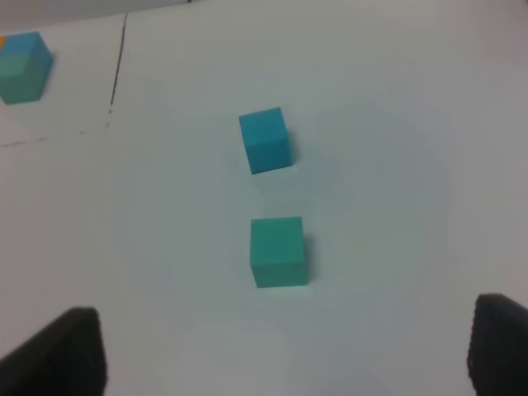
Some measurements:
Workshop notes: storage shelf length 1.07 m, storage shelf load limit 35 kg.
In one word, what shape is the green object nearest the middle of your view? Cube
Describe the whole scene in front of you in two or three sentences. A pale, smooth surface fills most of the view, with a blue cube and a green cube sitting near the middle. Another teal block is at the upper left, near some thin dark lines on the surface. The dark, blurry tips of the gripper show at the lower left and lower right.
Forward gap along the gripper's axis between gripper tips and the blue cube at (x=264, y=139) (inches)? 13.0
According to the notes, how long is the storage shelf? 1.07 m
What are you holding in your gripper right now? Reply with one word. Nothing
